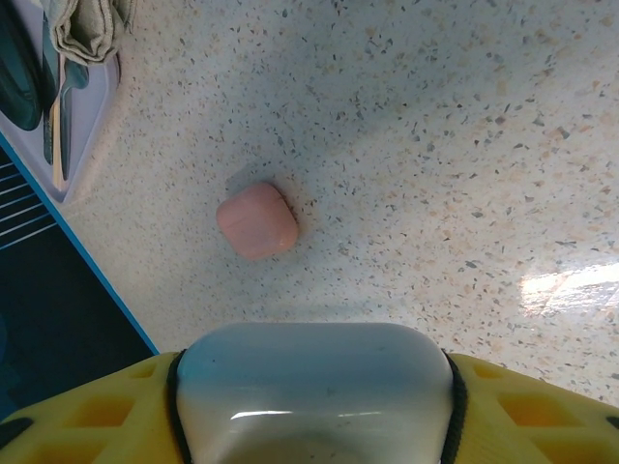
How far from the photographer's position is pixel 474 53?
13.4 cm

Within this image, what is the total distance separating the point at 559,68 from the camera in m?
0.12

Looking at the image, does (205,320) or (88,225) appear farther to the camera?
(88,225)

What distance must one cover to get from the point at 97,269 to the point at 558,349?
62.4cm

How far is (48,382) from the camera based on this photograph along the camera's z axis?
1.776 ft

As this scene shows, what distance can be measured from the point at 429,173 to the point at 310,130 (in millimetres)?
65

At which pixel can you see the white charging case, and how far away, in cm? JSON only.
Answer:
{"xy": [314, 382], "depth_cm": 6.9}

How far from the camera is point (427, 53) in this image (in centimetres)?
14.3

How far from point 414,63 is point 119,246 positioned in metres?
0.41

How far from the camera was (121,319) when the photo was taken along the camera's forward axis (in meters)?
0.62

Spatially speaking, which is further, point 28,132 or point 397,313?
point 28,132

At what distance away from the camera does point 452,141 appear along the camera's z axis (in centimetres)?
15.4

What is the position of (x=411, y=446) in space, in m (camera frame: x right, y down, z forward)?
(0.019, 0.040, 0.071)

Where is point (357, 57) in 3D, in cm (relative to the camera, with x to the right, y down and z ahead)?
(2.0, -7.6, 16.1)

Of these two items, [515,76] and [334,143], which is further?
[334,143]

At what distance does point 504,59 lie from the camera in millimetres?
129

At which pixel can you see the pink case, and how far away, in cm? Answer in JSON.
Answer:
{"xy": [256, 220], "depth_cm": 22.5}

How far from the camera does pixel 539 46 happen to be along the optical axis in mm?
122

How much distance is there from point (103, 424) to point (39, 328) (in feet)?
2.00
